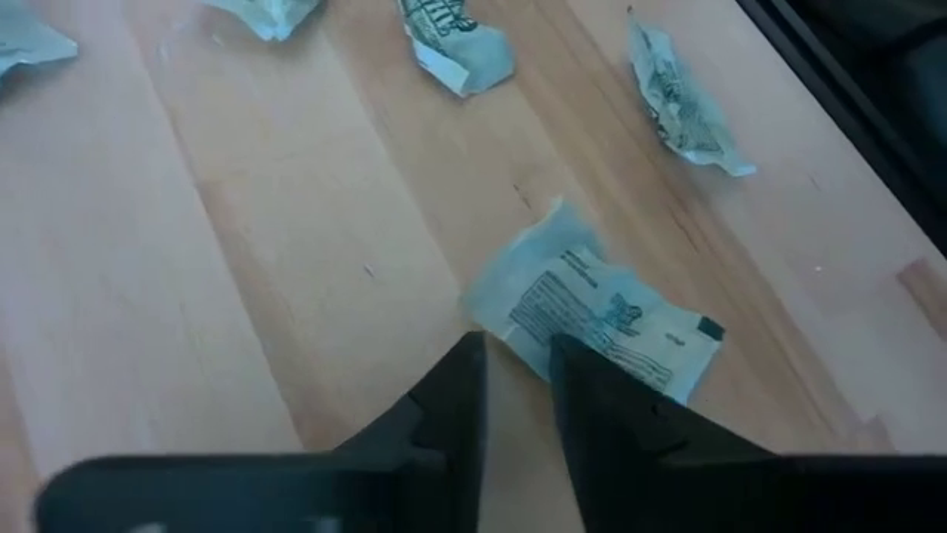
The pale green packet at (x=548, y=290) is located 1.6 centimetres from the end effector's fingertips.
